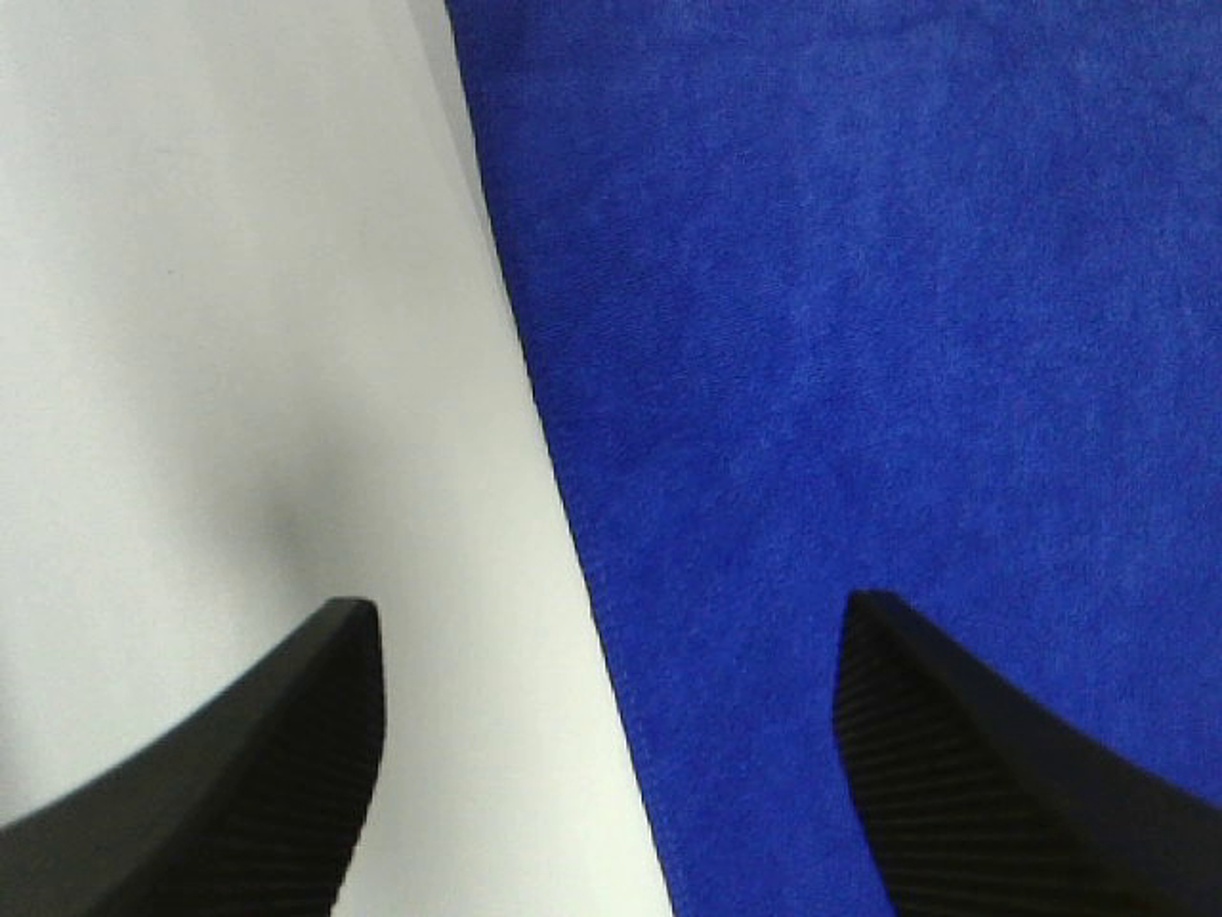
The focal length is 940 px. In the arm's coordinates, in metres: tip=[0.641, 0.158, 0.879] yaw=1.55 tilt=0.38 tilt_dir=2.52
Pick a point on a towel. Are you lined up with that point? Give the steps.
Towel: at (858, 344)
Where the gripper would land: (479, 499)
Error right in the image: about 0.117 m
Error up in the image: about 0.046 m
Image right, in the arm's axes = (cos(yaw), sin(yaw)) = (cos(1.55), sin(1.55)) = (0.021, 1.000)
Image up, in the arm's axes = (-sin(yaw), cos(yaw)) = (-1.000, 0.021)
Move = error right * image right + error up * image up = 0.117 * (0.021, 1.000) + 0.046 * (-1.000, 0.021) = (-0.044, 0.118) m
Goal = tip + move = (0.641, 0.158) + (-0.044, 0.118) = (0.597, 0.276) m
Length of the move = sqrt((-0.044)^2 + 0.118^2) = 0.126 m
Lined up (within 0.02 m)? 0.126 >= 0.02, so no
